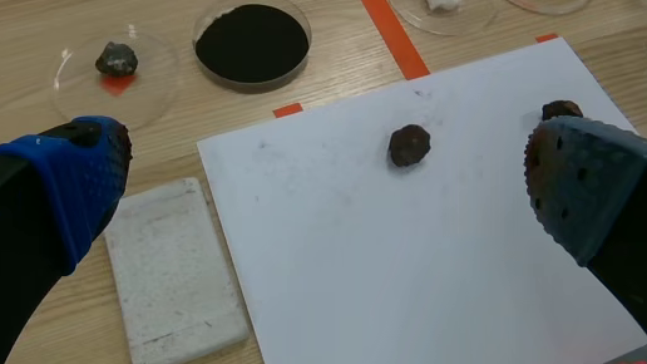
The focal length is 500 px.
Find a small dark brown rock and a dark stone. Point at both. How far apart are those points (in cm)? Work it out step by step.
Small dark brown rock: pixel (564, 104), depth ~ 33.4 cm
Dark stone: pixel (409, 147), depth ~ 31.8 cm
Difference in the image plane ~ 11.4 cm
Depth difference = 33.4 - 31.8 = 1.6 cm
Straight-line distance = sqrt(difference in the image plane**2 + depth difference**2) = sqrt(11.4**2 + 1.6**2) = 11.5 cm
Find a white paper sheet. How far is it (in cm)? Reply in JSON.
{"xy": [411, 295], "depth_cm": 28.8}
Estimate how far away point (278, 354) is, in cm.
26.9
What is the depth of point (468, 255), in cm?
30.1
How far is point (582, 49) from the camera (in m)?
0.38
